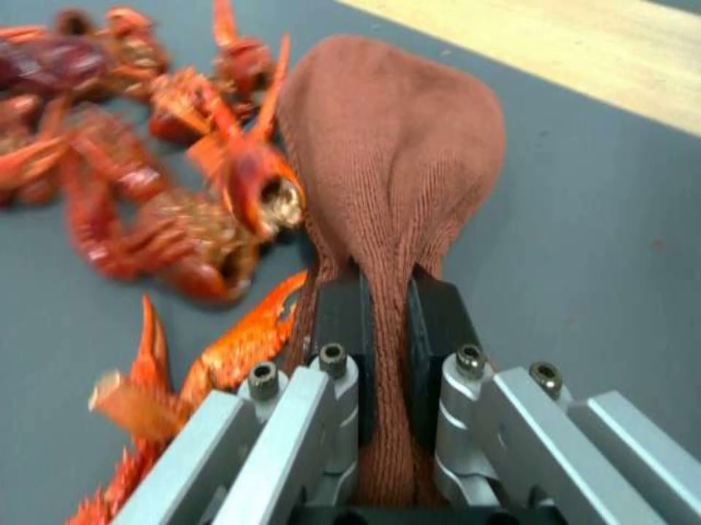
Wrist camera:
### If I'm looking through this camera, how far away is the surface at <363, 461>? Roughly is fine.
4 inches

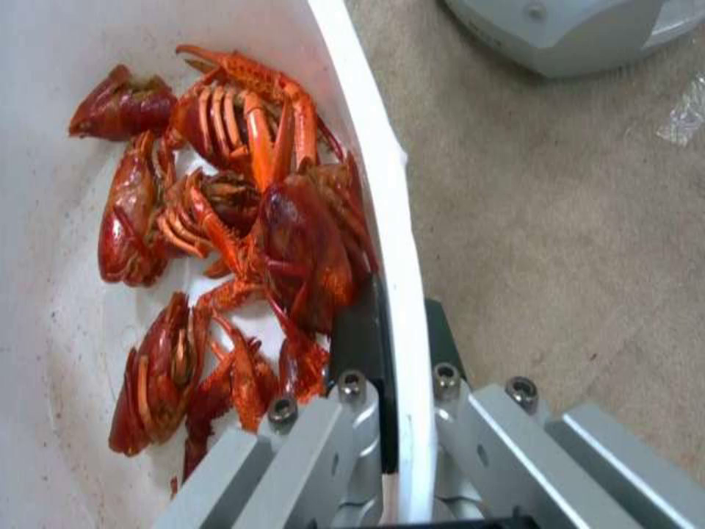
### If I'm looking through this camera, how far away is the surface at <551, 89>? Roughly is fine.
26 inches

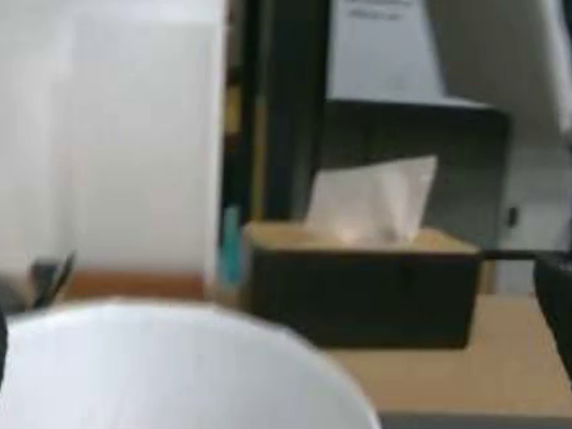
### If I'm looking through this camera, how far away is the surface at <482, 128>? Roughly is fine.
111 inches

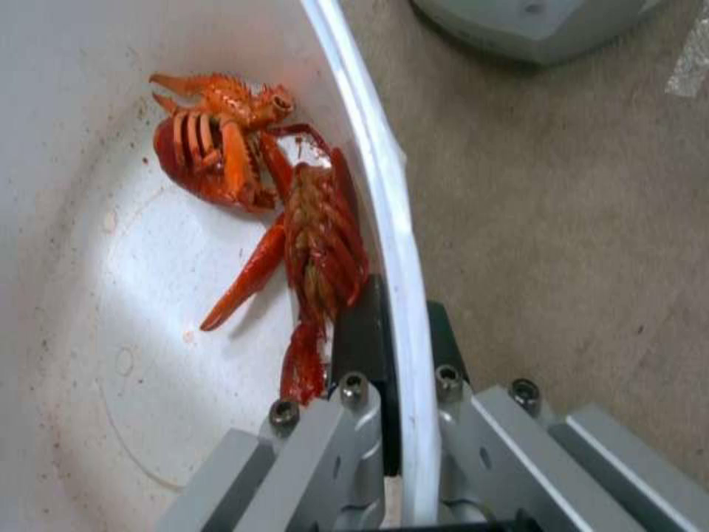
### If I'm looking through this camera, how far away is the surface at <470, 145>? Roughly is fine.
28 inches

